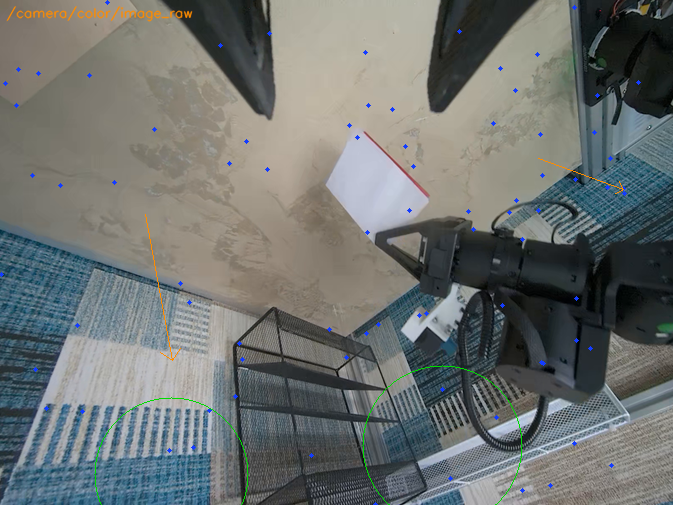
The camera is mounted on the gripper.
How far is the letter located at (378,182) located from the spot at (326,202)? 16.7 cm
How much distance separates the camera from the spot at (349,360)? 77.4 cm
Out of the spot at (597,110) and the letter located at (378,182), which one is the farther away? the spot at (597,110)
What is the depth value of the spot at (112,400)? 40.0 cm
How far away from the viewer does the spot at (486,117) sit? 45.6 cm
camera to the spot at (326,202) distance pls 49.0 cm
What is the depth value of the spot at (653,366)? 46.4 cm
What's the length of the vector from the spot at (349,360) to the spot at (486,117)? 61.5 cm
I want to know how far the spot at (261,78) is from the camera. 8.4 cm
